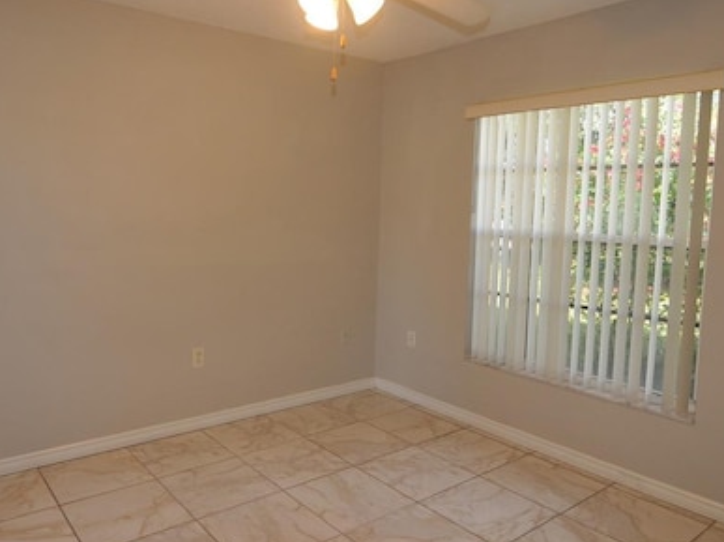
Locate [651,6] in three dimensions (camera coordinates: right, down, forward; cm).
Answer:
(135, -124, 269)

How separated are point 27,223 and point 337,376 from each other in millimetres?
2239

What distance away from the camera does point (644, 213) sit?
277 cm

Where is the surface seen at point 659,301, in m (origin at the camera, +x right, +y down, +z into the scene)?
(1.39, 0.14, 2.78)

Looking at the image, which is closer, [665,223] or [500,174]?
[665,223]

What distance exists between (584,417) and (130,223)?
2.61 metres

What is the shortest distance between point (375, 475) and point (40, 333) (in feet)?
5.98

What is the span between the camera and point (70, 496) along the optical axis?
2570 mm

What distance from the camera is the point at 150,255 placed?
3.06 m

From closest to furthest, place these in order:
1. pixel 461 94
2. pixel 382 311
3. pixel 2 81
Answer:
pixel 2 81 → pixel 461 94 → pixel 382 311

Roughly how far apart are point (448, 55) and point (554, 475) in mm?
2513

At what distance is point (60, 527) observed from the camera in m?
2.33

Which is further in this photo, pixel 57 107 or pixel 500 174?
pixel 500 174

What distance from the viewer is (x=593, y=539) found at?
248cm

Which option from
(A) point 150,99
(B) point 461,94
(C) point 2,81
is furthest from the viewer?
(B) point 461,94

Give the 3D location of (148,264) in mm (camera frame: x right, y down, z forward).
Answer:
(-1180, -39, 3057)

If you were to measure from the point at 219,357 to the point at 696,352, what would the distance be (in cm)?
249

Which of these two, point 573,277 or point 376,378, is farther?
point 376,378

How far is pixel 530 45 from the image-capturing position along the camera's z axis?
316cm

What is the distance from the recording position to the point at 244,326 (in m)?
3.50

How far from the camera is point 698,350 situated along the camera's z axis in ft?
8.75

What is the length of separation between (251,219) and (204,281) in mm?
475

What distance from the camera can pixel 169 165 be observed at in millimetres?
3064
